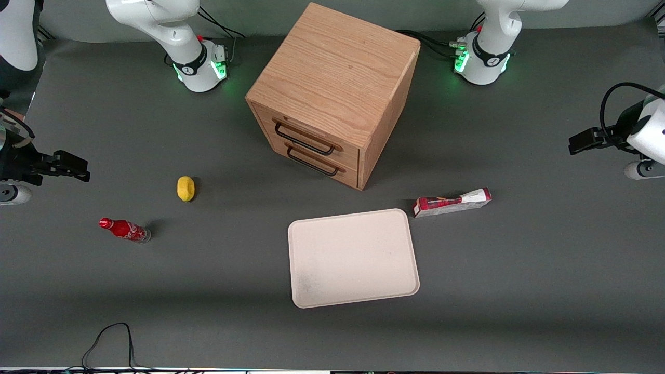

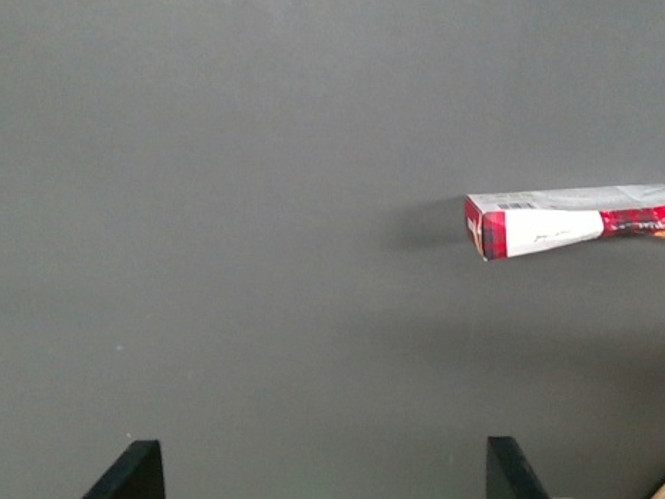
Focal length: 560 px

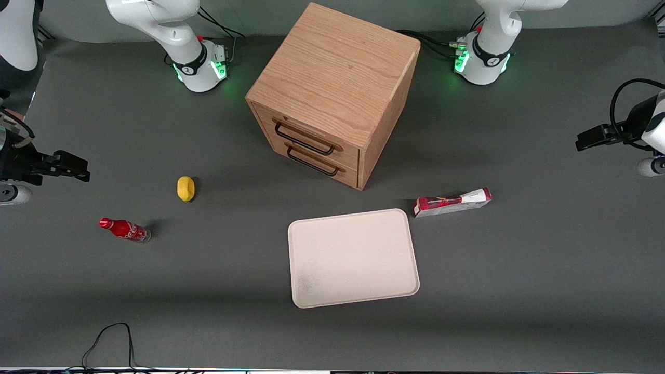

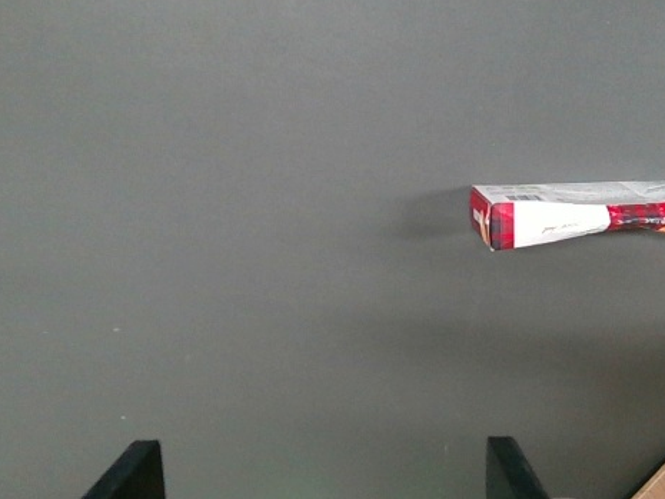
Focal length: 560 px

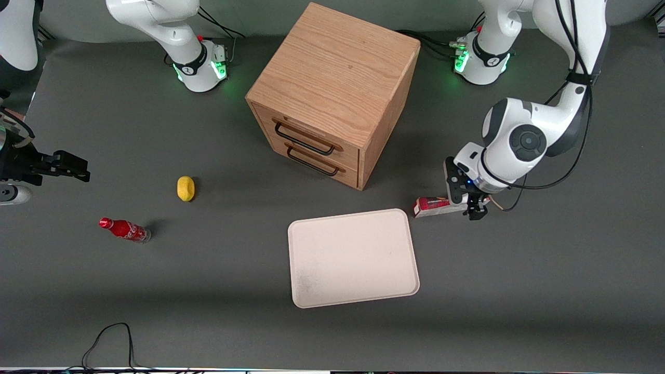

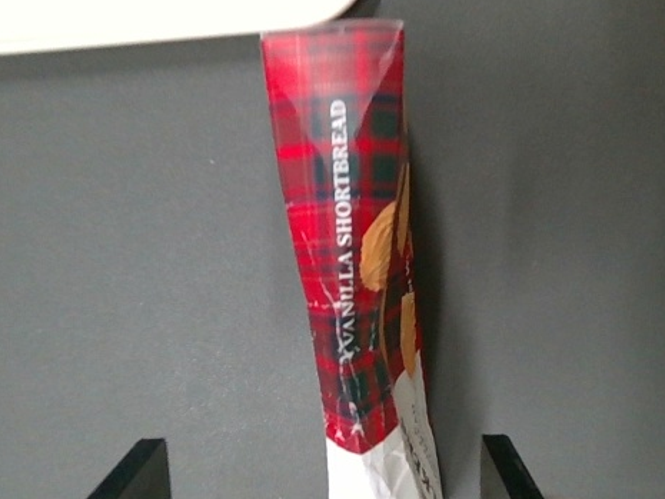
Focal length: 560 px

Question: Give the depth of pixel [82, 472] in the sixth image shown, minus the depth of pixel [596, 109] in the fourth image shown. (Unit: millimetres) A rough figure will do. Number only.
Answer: -224

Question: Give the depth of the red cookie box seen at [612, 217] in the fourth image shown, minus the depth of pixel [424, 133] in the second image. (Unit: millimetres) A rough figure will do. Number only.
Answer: -99

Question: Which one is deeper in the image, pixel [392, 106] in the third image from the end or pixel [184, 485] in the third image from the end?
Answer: pixel [184, 485] in the third image from the end

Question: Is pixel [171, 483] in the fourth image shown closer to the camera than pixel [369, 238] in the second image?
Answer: no

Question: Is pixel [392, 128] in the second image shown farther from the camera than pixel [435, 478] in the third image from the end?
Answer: no

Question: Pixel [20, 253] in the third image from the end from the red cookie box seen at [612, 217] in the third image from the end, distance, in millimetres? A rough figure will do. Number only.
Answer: 574

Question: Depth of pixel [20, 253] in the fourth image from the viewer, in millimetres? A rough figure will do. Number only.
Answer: 597

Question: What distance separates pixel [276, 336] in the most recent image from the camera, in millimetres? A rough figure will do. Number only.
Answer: 267

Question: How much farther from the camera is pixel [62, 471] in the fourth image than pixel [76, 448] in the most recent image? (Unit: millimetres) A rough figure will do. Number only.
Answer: 398

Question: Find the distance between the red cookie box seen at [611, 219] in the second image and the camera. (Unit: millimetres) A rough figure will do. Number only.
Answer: 415

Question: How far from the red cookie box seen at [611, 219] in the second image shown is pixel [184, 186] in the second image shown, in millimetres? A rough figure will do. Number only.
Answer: 389

